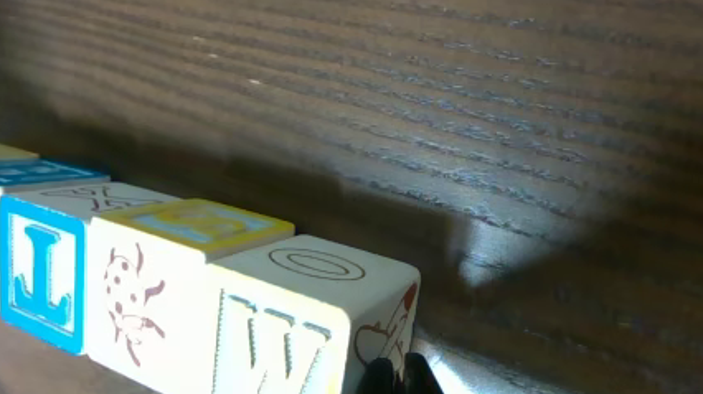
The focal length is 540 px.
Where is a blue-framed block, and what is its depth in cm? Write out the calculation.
Position in the image: (48, 315)
Opposite edges: (42, 206), (42, 338)
Apparent size = 338 - 206 = 132 px
Physical size ≈ 2.8 cm
Depth = focal length * physical size / apparent size = 540 * 2.8 / 132 = 11.5 cm
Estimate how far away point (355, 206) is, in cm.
11.3
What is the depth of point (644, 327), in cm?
9.1
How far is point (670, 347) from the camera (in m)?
0.090
